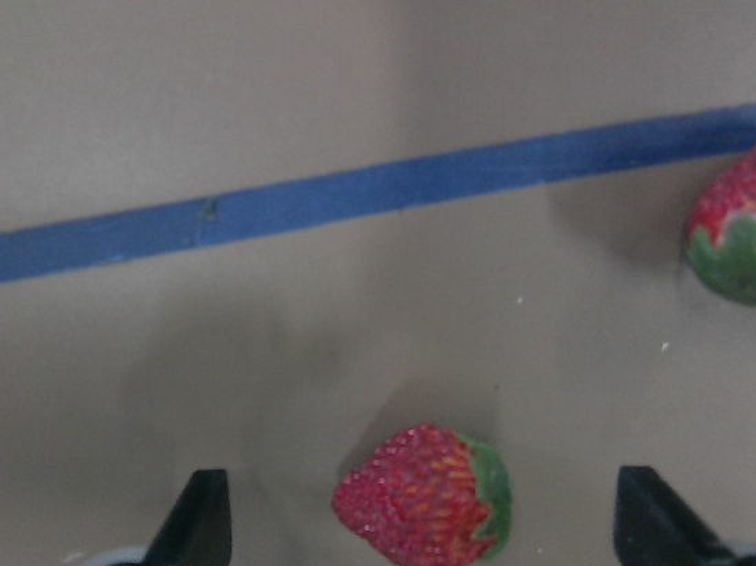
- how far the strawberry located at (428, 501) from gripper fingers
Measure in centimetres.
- 2.9 centimetres
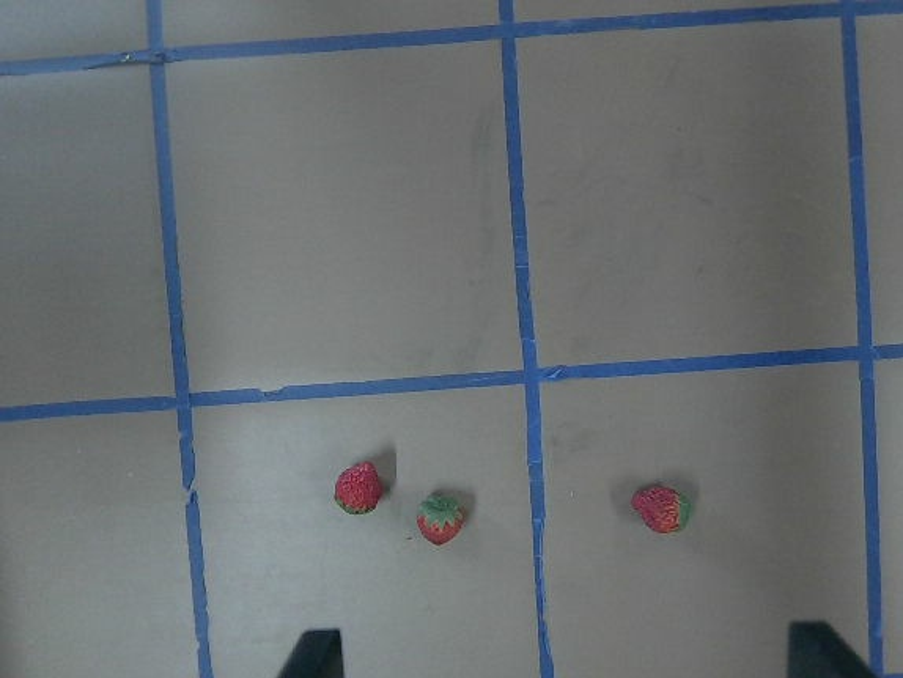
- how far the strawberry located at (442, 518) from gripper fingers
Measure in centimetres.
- 33.5 centimetres
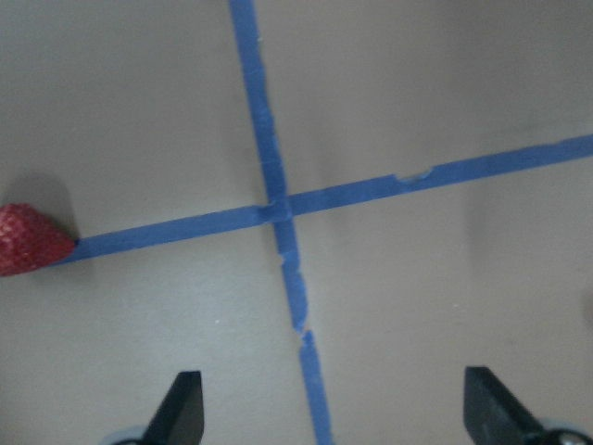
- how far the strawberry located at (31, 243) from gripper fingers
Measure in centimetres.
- 13.3 centimetres
